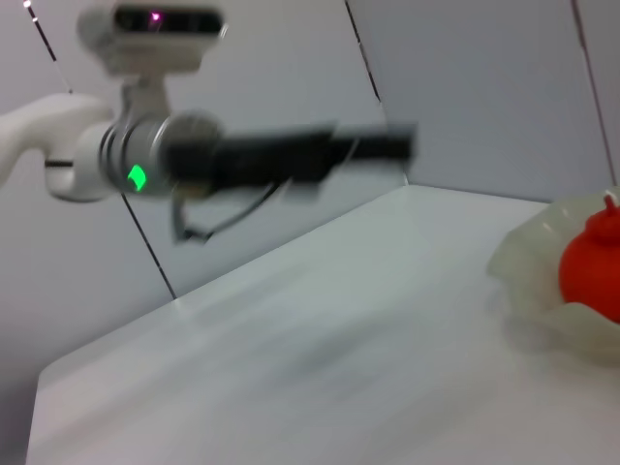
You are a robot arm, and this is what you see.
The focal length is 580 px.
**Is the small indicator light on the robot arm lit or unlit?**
The indicator light is lit.

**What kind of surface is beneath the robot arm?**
It is a plain white, flat surface like a tabletop.

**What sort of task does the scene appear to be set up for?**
Robot object manipulation on a tabletop

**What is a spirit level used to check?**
A spirit level is used to check whether a surface is perfectly horizontal or vertical.

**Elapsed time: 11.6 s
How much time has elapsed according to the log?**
11.6 seconds

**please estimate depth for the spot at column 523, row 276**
approximately 0.452 m

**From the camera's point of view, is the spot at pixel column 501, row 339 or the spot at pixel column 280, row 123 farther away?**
the spot at pixel column 280, row 123

